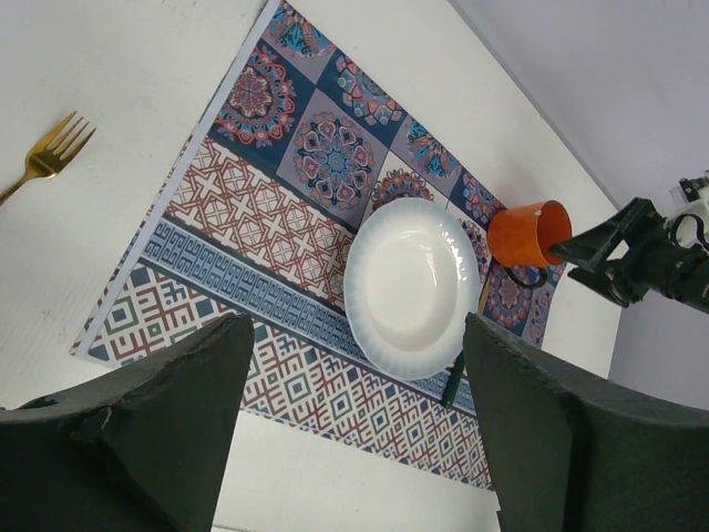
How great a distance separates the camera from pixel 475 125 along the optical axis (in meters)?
0.628

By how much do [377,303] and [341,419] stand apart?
0.136 metres

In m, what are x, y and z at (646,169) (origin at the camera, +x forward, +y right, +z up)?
(0.797, 0.541, 0.188)

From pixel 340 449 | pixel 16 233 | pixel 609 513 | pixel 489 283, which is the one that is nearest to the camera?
pixel 609 513

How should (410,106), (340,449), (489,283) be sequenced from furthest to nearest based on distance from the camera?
(489,283), (410,106), (340,449)

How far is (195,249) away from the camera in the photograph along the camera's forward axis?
0.398m

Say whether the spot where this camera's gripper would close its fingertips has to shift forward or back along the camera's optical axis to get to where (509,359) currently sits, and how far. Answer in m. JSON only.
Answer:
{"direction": "back", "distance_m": 0.046}

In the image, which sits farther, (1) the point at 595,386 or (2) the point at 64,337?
(2) the point at 64,337

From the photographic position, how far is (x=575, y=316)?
0.777m

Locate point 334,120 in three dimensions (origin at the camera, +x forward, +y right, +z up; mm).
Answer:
(488, -24, 169)

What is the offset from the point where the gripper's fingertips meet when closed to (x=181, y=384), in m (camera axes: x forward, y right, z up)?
(-0.056, -0.038, -0.007)

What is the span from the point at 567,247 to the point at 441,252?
0.546ft

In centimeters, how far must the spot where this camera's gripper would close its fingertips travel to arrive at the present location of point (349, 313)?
29.8

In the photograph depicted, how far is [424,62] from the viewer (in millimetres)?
572

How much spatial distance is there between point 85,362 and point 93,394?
1.051 feet

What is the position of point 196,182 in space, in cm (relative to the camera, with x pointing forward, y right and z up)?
(39.9, -14.6, 8.1)

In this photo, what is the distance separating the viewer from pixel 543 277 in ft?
2.296

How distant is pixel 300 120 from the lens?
463 millimetres

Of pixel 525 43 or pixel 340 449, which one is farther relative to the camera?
pixel 525 43

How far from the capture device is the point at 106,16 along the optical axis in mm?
361

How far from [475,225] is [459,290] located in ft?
0.394

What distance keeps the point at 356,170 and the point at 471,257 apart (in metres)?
0.184

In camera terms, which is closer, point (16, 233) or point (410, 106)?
point (16, 233)

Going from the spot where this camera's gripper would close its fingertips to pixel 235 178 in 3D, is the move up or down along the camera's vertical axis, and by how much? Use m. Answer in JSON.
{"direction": "up", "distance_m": 0.107}

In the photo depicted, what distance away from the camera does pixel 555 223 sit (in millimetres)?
611

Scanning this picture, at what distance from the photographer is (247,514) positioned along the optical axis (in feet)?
1.376

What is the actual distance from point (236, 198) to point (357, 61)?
0.749 ft
